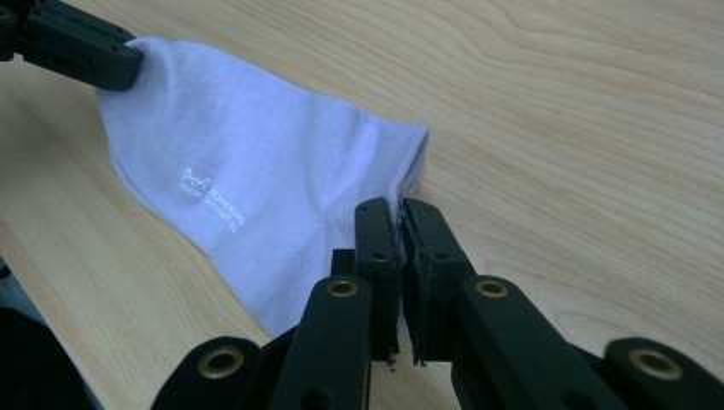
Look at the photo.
The z-distance from the camera to the surface at (431, 166) is 0.164 meters.
The range from the camera to the surface at (472, 98) is 0.176 meters.
The surface at (323, 103) sits 0.148 meters from the camera.
The camera depth at the surface at (157, 238) is 0.169 meters.
The direct distance between the surface at (275, 33) and the surface at (157, 238) works out to 0.132 meters.
